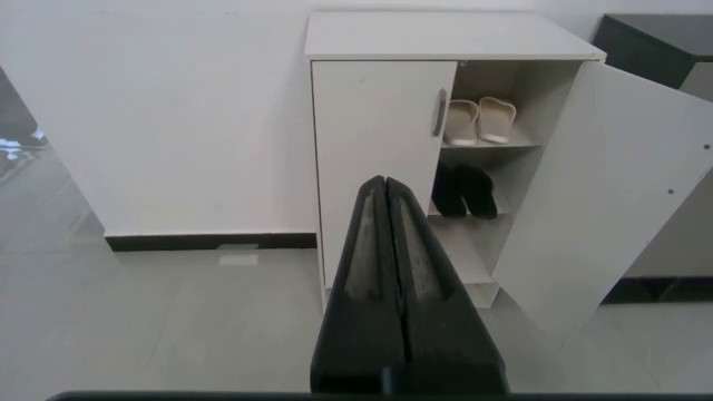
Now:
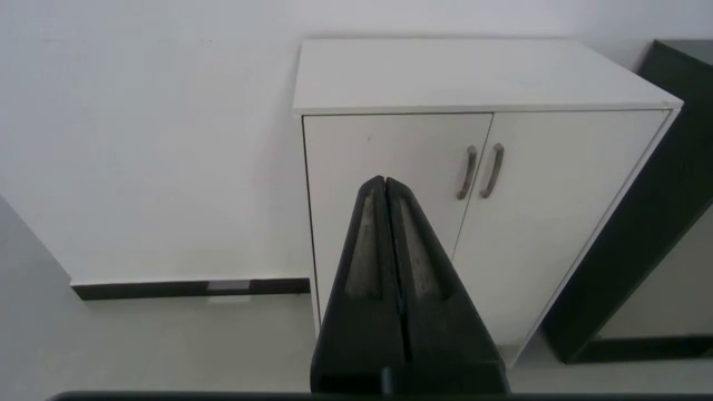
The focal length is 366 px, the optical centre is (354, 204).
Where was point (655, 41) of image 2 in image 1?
[604, 15]
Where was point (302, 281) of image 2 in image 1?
[309, 236]
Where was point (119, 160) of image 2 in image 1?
[155, 118]
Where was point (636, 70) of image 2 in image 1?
[590, 39]
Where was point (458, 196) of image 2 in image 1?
[434, 133]
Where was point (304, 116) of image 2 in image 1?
[313, 61]
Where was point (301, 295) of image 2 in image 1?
[309, 250]
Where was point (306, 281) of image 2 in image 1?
[313, 236]
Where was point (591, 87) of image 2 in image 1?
[538, 44]
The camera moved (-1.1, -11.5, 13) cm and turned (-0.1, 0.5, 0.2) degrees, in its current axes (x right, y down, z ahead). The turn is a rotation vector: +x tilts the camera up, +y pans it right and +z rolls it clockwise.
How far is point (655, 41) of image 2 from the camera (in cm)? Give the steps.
In image 1: (604, 15)
Lens distortion: small
Corrected for the turn = (604, 15) rotated by (0.1, -0.5, -0.2) degrees = (599, 14)
Shift in x = 599 - 655 = -56 px
Pixels from centre = 599 - 354 = 245 px
Depth = (focal length * move right - pixels from centre * move ahead) / shift = (366 * (-1.1) - 245 * 13) / (-56) = (-402.6 - 3185) / (-56) = -3587.6 / (-56) = 64.1 cm
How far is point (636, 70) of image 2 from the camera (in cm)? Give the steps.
In image 1: (590, 39)
Lens distortion: small
Corrected for the turn = (590, 39) rotated by (0.1, -0.5, -0.2) degrees = (585, 38)
Shift in x = 585 - 636 = -51 px
Pixels from centre = 585 - 354 = 231 px
Depth = (focal length * move right - pixels from centre * move ahead) / shift = (366 * (-1.1) - 231 * 13) / (-51) = (-402.6 - 3003) / (-51) = -3405.6 / (-51) = 66.8 cm
